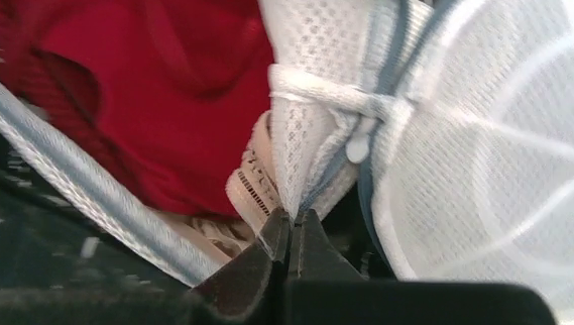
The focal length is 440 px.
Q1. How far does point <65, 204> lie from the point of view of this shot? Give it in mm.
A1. 278 mm

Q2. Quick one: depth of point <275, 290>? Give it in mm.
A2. 79 mm

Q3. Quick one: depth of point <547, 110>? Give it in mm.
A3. 152 mm

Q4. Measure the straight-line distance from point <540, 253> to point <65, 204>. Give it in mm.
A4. 262 mm

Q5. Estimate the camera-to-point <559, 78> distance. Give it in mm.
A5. 150 mm

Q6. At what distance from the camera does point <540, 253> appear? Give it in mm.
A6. 162 mm

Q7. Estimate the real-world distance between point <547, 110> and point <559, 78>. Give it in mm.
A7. 12 mm

